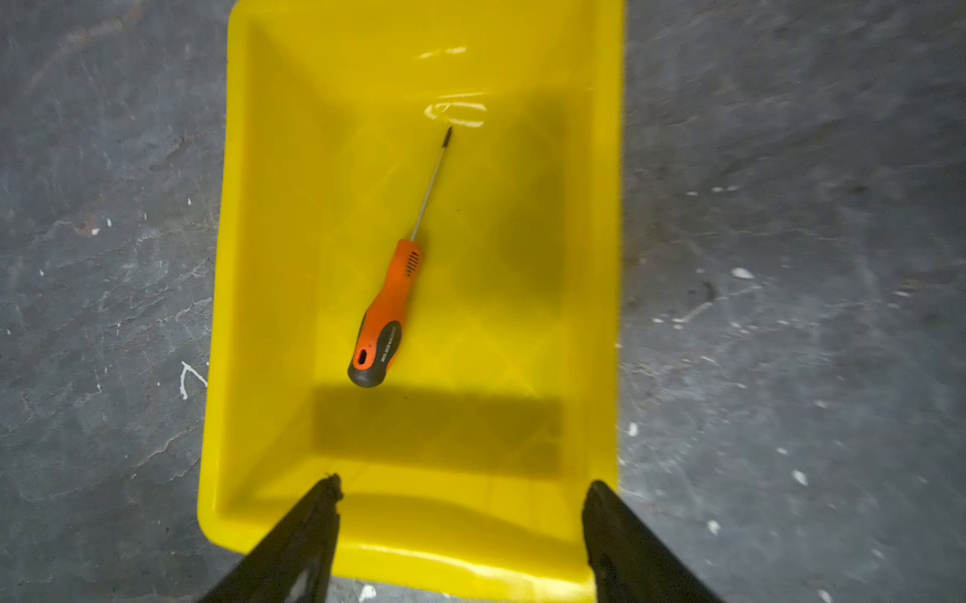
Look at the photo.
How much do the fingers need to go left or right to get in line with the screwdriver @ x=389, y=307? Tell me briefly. Probably 4.3 centimetres left.
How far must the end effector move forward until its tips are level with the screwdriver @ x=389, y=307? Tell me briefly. 11.5 centimetres ahead.
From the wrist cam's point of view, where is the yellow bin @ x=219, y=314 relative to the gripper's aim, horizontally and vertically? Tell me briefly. Adjust 11.1 centimetres left and 1.2 centimetres up.
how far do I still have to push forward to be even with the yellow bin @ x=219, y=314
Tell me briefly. 7.6 centimetres along the approach axis.
